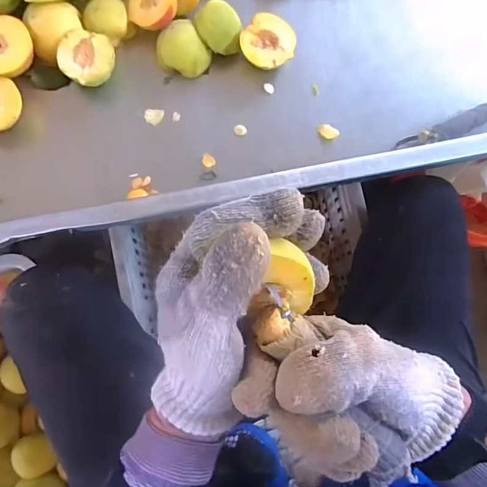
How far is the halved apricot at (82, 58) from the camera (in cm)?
44.2
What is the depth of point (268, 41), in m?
0.432
